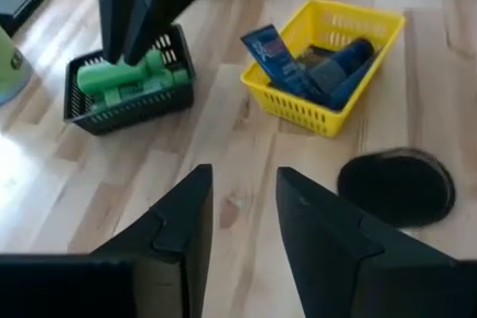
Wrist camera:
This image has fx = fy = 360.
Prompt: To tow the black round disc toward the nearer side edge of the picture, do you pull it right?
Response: Yes.

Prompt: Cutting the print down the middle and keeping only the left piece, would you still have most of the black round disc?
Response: No.

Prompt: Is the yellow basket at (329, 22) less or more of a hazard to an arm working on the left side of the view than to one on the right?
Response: Less.

